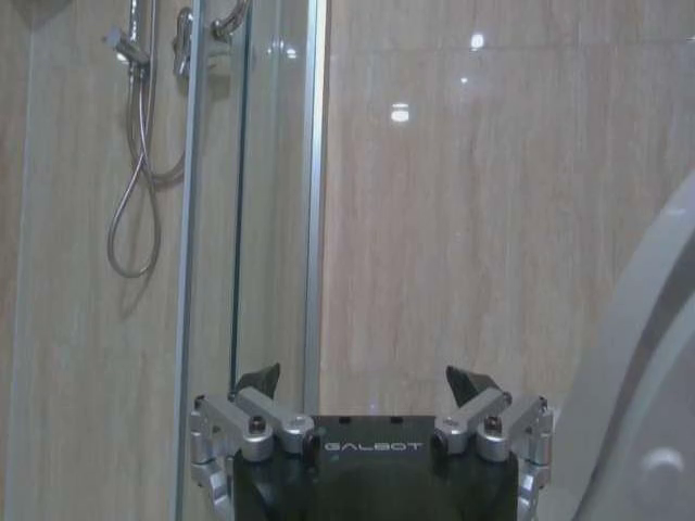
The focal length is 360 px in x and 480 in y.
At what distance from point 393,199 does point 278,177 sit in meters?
0.298

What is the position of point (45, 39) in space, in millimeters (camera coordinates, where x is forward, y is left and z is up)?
(982, 840, 470)

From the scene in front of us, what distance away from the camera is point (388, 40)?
0.858 metres

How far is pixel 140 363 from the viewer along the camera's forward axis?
2.861 ft

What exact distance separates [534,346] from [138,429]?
941mm

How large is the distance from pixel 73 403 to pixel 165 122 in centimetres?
57.6

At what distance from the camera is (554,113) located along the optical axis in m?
0.800

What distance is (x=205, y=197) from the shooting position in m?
0.428

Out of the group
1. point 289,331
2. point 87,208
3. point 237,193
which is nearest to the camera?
point 237,193

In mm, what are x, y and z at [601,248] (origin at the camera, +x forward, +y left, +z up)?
(769, -557, 29)

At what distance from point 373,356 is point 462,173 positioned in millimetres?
380

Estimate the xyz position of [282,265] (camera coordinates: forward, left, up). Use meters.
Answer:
(0.693, 0.129, 0.000)

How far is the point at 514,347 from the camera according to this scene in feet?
2.544

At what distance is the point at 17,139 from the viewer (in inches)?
37.25

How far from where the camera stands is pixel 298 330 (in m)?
0.756

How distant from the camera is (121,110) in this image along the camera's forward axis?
935mm

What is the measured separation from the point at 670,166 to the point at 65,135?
4.843ft

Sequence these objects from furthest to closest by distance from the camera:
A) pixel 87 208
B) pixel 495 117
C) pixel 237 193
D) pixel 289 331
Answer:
pixel 87 208
pixel 495 117
pixel 289 331
pixel 237 193

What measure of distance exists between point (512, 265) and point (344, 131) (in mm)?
457

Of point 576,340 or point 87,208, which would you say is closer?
point 576,340

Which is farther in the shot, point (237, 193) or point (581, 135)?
point (581, 135)

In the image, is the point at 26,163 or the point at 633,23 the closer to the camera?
the point at 633,23

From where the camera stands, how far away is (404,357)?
793mm
